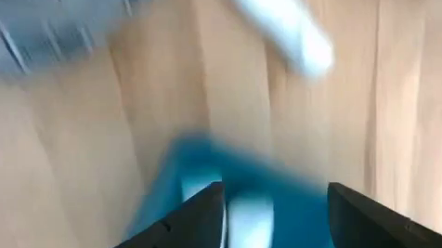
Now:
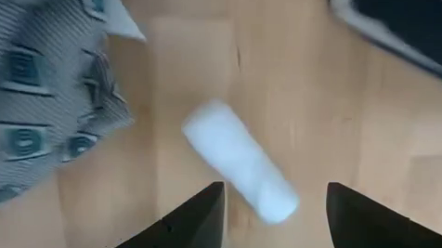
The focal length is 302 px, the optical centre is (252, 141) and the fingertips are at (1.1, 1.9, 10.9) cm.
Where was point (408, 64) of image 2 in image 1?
out of view
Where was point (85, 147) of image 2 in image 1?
[134, 2]
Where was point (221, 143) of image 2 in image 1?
out of view
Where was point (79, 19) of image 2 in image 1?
out of view
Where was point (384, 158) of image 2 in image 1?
[402, 18]
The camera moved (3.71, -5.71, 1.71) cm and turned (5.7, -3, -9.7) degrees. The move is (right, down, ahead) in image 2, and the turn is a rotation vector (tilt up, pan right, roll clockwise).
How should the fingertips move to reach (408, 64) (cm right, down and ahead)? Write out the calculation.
In image 1: out of view, so can't triangulate
Depth: about 19.9 cm
Right of the camera = (x - centre x) * depth / focal length = (408 - 252) * 19.9 / 302 = 10.3 cm
Down from the camera = (y - centre y) * depth / focal length = (64 - 141) * 19.9 / 302 = -5.1 cm
From the fingertips = (right, down, depth) - fingertips = (10.3, -5.1, 19.9) - (1.1, 1.9, 10.9) = (9.2, -7.0, 9.0) cm
Would closing now pinch that exact spot? no
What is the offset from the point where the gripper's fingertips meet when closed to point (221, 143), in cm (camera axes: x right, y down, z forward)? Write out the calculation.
In image 1: out of view, so can't triangulate
Depth: about 16.0 cm
Right of the camera = (x - centre x) * depth / focal length = (221 - 252) * 16.0 / 302 = -1.6 cm
Down from the camera = (y - centre y) * depth / focal length = (143 - 141) * 16.0 / 302 = 0.1 cm
From the fingertips = (right, down, depth) - fingertips = (-1.6, 0.1, 16.0) - (1.1, 1.9, 10.9) = (-2.7, -1.8, 5.1) cm
Would closing now pinch that exact spot? no
